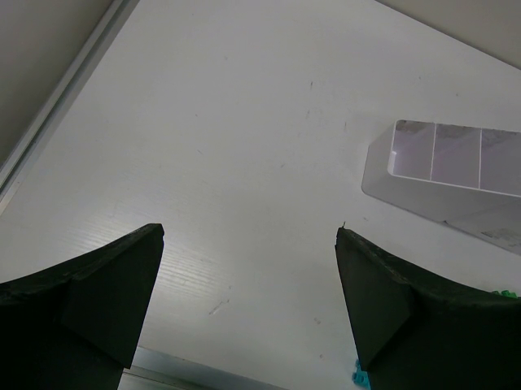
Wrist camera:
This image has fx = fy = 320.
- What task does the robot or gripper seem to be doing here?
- The task isn't clear, since the open gripper is simply over a mostly empty white surface and holds nothing.
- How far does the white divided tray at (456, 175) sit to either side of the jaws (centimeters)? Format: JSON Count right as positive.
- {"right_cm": 26.7}
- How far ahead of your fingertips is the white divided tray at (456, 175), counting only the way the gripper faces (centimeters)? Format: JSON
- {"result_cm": 21.5}
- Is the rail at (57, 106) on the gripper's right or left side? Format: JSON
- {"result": "left"}
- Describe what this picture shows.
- Two black gripper fingers are open above a scuffed white surface, with a pale divided container on the right and bits of blue and green partly visible near the lower right.
